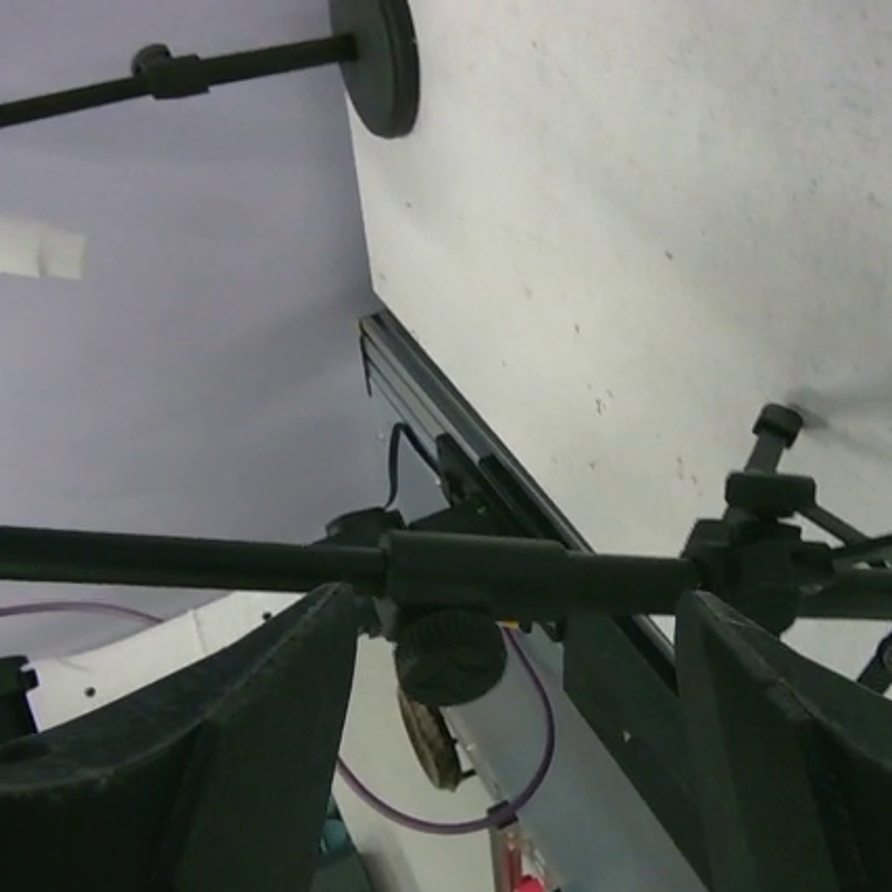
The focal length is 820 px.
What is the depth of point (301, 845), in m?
0.11
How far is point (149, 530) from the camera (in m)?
0.83
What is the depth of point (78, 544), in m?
0.17
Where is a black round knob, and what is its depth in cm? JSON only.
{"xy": [449, 651], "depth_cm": 18.3}
